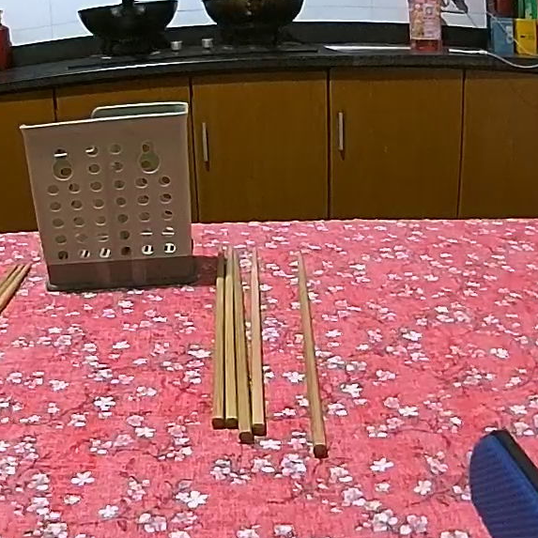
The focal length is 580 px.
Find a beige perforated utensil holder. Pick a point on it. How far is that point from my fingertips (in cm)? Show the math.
Where the fingertips would meet: at (236, 434), depth ≈ 12.9 cm
Beige perforated utensil holder: at (109, 179), depth ≈ 44.2 cm
Ahead = object depth - fingertip depth = 44.2 - 12.9 = 31.3 cm
Right of the fingertips ≈ -9.6 cm
Down from the fingertips ≈ -11.1 cm
Distance = √(ahead² + right² + down²) = √(31.3² + (-9.6)² + (-11.1)²) = 34.6 cm
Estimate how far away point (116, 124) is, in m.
0.42
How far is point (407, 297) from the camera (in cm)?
44.2
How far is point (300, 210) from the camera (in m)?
1.66
